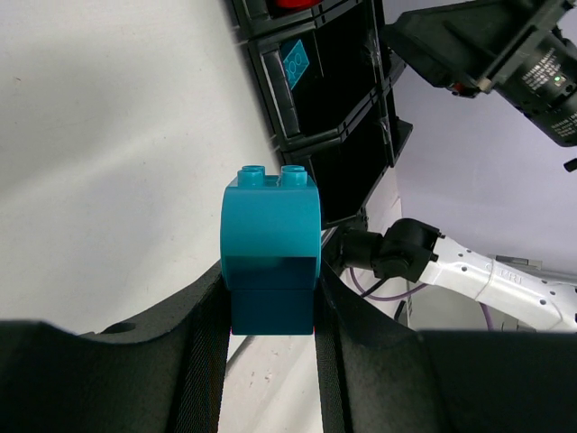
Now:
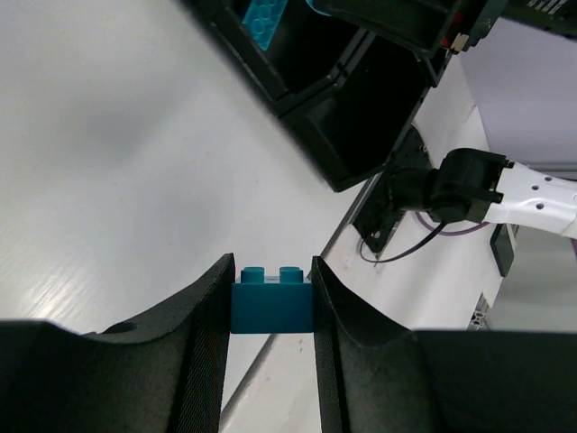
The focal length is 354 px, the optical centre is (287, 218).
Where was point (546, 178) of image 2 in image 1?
[467, 250]
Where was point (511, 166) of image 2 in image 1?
[443, 237]
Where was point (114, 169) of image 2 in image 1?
[149, 149]
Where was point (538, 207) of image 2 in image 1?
[463, 269]
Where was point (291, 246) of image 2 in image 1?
hidden
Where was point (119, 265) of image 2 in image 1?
[126, 245]
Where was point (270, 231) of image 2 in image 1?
hidden
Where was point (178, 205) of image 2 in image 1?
[189, 203]
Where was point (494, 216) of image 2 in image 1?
[429, 274]
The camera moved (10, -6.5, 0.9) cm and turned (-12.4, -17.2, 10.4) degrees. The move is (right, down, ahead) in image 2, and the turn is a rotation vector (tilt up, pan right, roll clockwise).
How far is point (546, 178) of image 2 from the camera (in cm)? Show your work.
Match in image 1: (467, 250)
Lens distortion: small
Corrected for the turn = (467, 250) rotated by (12.4, 17.2, -10.4) degrees = (631, 118)
Shift in x = 631 - 546 = 85 px
Pixels from centre = 631 - 287 = 344 px
Depth = (focal length * move right - pixels from centre * move ahead) / shift = (354 * 10 - 344 * 0.9) / 85 = (3540 - 309.6) / 85 = 3230.4 / 85 = 38.0 cm
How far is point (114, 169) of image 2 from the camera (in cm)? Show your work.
Match in image 1: (149, 149)
Lens distortion: small
Corrected for the turn = (149, 149) rotated by (12.4, 17.2, -10.4) degrees = (240, 90)
Shift in x = 240 - 114 = 126 px
Pixels from centre = 240 - 287 = -47 px
Depth = (focal length * move right - pixels from centre * move ahead) / shift = (354 * 10 - (-47) * 0.9) / 126 = (3540 - (-42.3)) / 126 = 3582.3 / 126 = 28.4 cm
